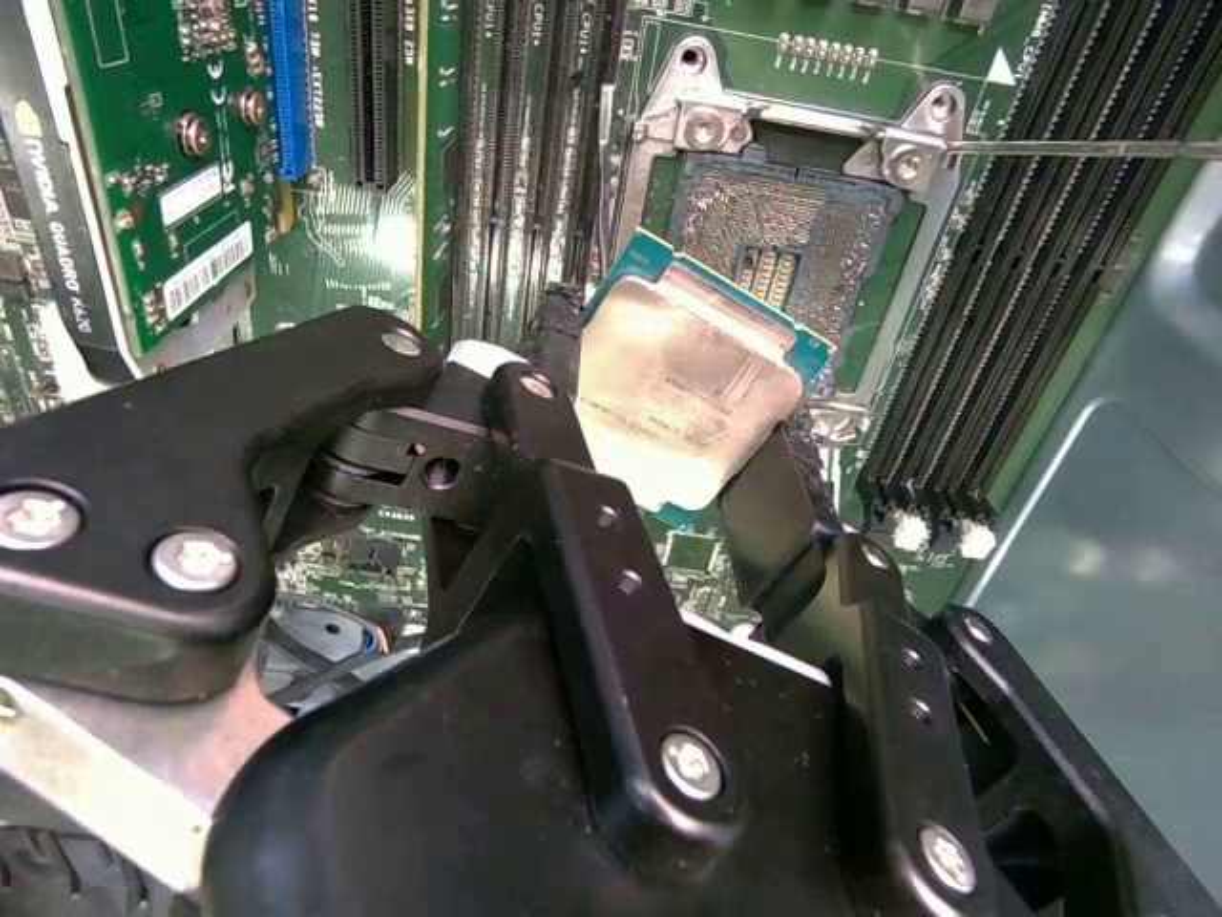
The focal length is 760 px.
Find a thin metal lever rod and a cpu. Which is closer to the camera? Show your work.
Thin metal lever rod: at (1089, 146), depth ≈ 16.5 cm
Cpu: at (692, 383), depth ≈ 14.3 cm
Comparison: 14.3 < 16.5
Answer: cpu
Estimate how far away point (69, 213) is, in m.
0.11
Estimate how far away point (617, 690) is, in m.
0.06
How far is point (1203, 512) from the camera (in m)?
0.16
